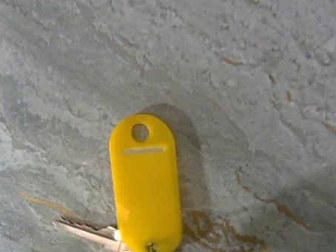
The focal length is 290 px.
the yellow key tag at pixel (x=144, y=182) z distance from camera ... 9 cm
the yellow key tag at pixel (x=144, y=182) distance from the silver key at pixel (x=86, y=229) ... 3 cm
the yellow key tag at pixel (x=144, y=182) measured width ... 2 cm
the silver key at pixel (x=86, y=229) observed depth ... 11 cm
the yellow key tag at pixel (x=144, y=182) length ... 4 cm
